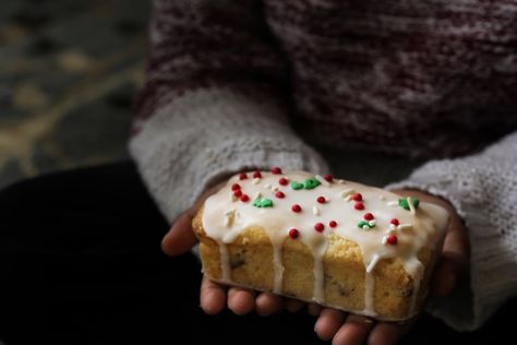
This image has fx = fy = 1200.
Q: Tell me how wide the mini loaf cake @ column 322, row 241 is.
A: 6.9 cm
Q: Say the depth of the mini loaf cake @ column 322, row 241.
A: 65.0 cm
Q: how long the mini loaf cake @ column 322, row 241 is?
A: 13.5 cm
